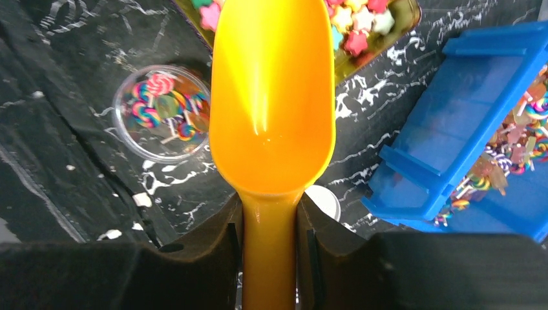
In this image, the depth of pixel column 271, row 15 is roughly 145 mm.
Pixel column 54, row 59 sits 262 mm from the camera.
The camera is separated from pixel column 46, row 61 by 263 mm.
The distance between the lens and pixel column 229, row 35 is 137 mm.
Relative to the camera, pixel column 397, row 193 sits at a depth of 300 mm.
A straight line from pixel column 54, row 59 to pixel column 397, row 193 would be 367 mm long.
A straight line from pixel column 389, row 37 to pixel column 229, row 35 would be 203 mm long.
The camera sees pixel column 83, row 204 at a depth of 312 mm.
